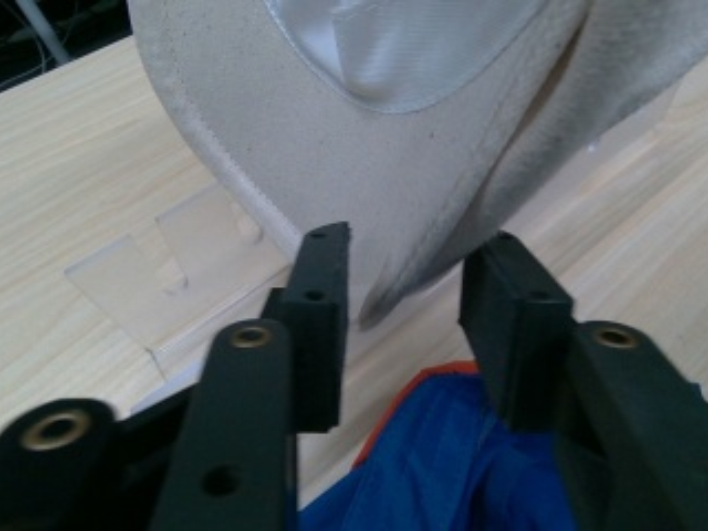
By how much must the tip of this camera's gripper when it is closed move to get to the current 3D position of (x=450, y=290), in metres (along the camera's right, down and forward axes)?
(0.036, 0.017, 0.119)

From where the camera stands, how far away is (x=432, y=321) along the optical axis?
218 millimetres

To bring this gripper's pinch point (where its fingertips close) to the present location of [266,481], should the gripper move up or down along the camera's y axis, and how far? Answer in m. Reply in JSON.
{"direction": "down", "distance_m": 0.027}

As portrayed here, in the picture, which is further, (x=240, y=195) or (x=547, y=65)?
(x=240, y=195)

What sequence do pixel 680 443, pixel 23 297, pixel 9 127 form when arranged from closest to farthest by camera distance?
pixel 680 443 → pixel 23 297 → pixel 9 127

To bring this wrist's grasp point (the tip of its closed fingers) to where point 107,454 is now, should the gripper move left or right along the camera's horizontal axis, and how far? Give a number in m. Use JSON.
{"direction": "left", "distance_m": 0.040}

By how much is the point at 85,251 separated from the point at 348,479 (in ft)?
0.672

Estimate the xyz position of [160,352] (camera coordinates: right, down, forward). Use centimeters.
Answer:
(-8.9, 4.0, 22.5)

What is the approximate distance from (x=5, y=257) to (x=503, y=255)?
28.4 cm

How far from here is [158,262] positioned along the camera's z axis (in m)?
0.203

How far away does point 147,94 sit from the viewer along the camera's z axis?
0.349 metres

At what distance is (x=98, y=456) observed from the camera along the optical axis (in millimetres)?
58

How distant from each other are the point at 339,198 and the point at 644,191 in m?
0.183

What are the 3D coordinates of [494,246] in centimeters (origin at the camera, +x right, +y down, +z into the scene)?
(2.9, -0.4, 9.7)

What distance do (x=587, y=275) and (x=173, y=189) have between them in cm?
23.2

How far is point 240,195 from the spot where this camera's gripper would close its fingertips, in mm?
84

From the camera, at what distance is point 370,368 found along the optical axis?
20.9 centimetres

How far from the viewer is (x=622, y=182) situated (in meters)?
0.252

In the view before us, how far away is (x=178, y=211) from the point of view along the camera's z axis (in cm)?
18.6

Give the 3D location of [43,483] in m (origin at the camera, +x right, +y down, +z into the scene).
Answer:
(-0.034, 0.024, 0.054)

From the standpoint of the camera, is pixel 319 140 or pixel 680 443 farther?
pixel 319 140

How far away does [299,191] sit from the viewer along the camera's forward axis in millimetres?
166

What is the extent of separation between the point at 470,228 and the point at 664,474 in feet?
0.166

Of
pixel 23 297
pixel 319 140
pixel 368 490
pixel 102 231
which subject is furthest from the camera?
pixel 102 231

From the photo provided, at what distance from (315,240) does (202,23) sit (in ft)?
0.387

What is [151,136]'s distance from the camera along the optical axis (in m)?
0.320

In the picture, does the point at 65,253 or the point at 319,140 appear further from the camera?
the point at 65,253
